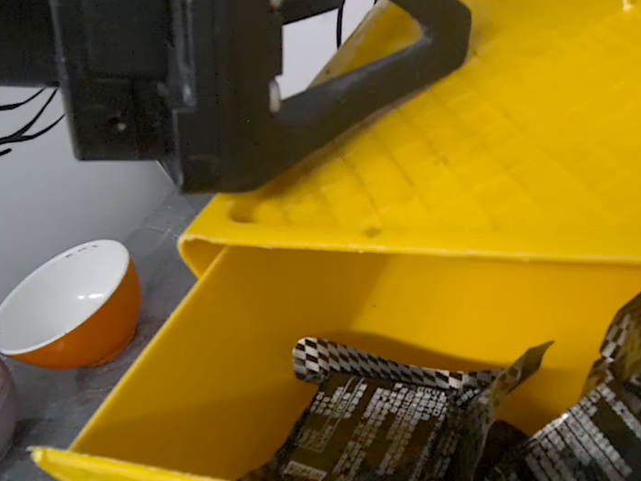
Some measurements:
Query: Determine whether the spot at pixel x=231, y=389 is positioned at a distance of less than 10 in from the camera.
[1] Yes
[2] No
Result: 1
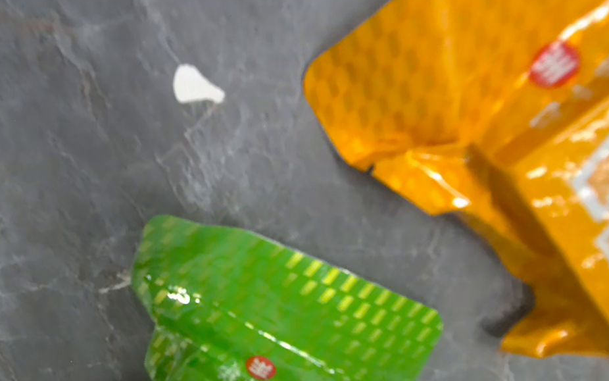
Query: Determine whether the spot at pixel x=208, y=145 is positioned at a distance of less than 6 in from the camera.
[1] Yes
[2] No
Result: 1
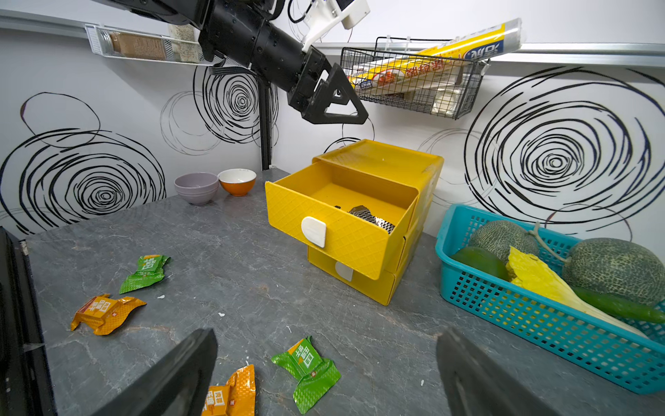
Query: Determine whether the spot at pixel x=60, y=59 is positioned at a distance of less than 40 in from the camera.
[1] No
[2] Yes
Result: 2
